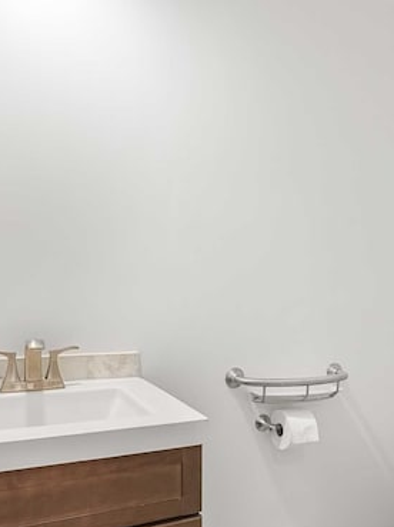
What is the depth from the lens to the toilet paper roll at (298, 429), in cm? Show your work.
Edges: (273, 435), (319, 435)
Physical size parallel to the image plane ≈ 15.8 cm
Size in pixels = 319 − 273 = 46 px
Focal length ≈ 470 px
Depth = focal length × physical size / size in pixels = 470 × 15.8 / 46 = 161.4 cm
